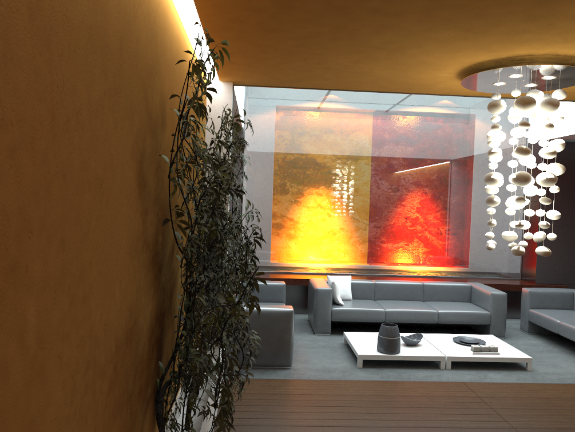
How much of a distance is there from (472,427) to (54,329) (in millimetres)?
3898

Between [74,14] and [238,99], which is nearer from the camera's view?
[74,14]

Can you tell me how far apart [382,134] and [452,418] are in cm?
541

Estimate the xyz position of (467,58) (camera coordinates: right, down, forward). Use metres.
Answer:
(1.39, -1.22, 3.94)

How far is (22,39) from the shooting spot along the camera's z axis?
114 centimetres

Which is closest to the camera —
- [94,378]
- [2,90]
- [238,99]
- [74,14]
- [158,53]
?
[2,90]

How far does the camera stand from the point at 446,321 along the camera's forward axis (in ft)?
23.4

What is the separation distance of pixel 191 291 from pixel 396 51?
2.36 meters

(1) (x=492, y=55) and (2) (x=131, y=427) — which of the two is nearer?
(2) (x=131, y=427)

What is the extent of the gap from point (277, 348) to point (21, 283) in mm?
4596

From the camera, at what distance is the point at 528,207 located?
885 centimetres

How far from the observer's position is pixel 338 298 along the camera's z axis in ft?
23.7

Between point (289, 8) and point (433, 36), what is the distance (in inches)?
42.3

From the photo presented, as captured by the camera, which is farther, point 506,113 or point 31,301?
point 506,113

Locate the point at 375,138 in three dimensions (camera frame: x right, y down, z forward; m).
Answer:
(1.53, -1.33, 8.79)

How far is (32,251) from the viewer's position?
1.23 meters

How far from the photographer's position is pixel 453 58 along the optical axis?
395cm

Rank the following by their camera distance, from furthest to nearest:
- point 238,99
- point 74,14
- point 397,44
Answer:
point 238,99, point 397,44, point 74,14

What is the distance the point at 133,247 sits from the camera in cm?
222

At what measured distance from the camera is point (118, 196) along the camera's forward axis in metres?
1.96

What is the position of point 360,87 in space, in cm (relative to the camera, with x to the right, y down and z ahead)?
(72, -128, 505)

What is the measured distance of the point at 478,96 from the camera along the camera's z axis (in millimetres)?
5262

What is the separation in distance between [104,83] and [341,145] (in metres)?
7.23
